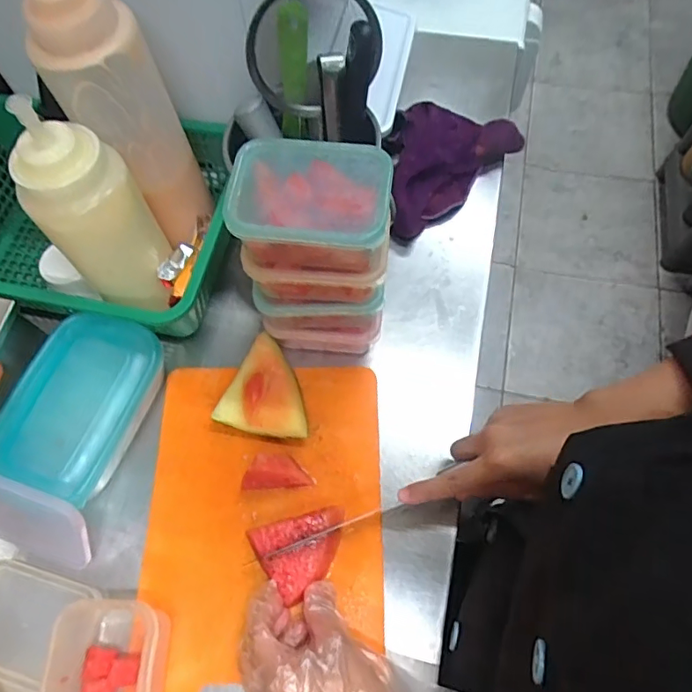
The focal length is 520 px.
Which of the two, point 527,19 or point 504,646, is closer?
point 504,646

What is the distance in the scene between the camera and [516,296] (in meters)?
1.472

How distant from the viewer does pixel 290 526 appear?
1.385 feet

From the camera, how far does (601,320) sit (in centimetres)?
143.0

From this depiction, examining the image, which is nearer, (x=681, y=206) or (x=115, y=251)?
(x=115, y=251)

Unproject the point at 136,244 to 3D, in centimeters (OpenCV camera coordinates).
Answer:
(-17.4, -8.4, 43.0)

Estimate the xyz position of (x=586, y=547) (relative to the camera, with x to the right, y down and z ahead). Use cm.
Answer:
(11.2, 9.4, 24.2)

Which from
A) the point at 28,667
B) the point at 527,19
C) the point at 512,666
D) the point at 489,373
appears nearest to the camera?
the point at 512,666

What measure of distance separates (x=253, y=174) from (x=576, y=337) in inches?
49.92

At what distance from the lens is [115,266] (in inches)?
17.12

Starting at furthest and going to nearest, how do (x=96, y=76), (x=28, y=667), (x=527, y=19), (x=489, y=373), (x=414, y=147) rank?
1. (x=489, y=373)
2. (x=527, y=19)
3. (x=414, y=147)
4. (x=28, y=667)
5. (x=96, y=76)

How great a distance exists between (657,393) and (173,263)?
0.400m

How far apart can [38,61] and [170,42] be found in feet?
0.438

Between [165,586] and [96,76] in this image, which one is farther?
[165,586]

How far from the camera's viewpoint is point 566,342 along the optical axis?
1.413m

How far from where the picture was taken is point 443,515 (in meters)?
0.439

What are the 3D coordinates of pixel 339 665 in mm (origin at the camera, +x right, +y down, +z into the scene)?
(-4, 213, 341)

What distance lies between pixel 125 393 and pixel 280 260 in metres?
0.196

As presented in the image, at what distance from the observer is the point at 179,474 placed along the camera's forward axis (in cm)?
45.3

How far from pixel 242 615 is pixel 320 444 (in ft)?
0.498

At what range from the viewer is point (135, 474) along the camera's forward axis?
472mm

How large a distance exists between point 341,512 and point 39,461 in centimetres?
25.4

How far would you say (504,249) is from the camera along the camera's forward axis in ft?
5.090
